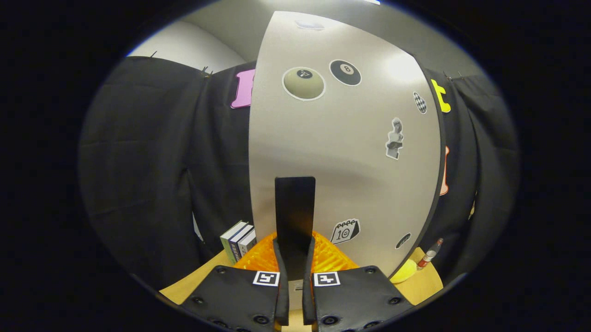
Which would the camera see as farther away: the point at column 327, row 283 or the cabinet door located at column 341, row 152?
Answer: It's the cabinet door located at column 341, row 152.
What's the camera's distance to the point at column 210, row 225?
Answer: The depth is 89.5 centimetres.
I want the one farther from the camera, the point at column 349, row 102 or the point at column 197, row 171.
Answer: That's the point at column 197, row 171.
